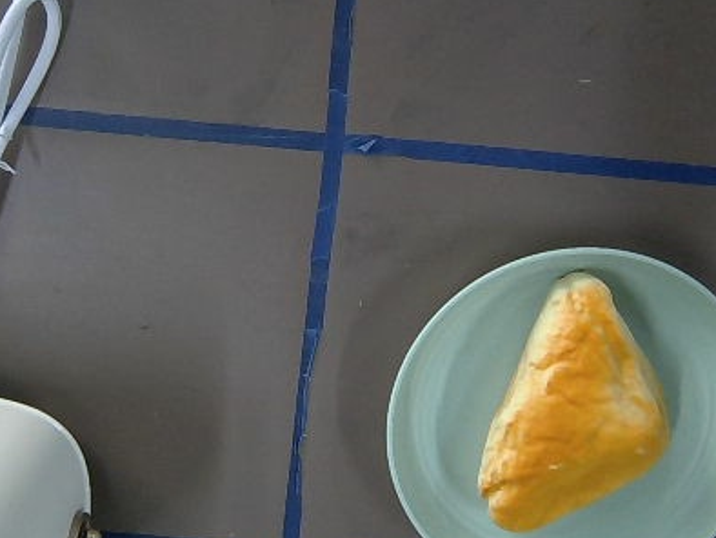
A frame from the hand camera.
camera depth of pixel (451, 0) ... 0.429 m
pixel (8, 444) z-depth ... 0.407 m
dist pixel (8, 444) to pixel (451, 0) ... 0.315 m
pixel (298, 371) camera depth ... 0.467 m
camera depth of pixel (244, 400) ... 0.469 m
